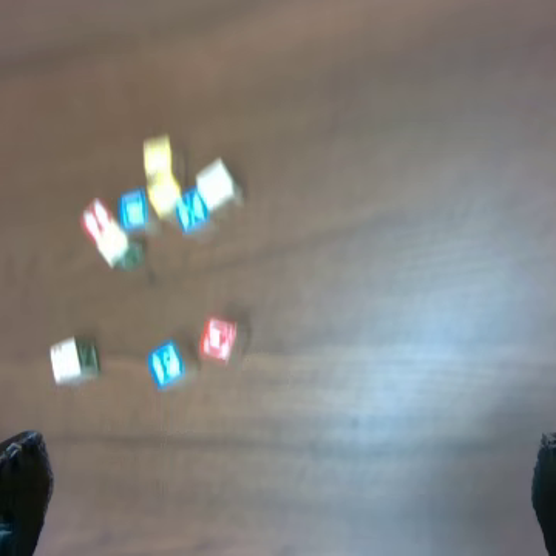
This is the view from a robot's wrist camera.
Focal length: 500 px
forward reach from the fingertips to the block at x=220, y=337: 0.303 m
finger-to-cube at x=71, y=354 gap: 0.444 m
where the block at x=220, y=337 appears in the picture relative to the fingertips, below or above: above
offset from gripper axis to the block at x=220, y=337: 0.062 m to the left, 0.159 m down
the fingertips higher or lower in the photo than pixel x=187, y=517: higher
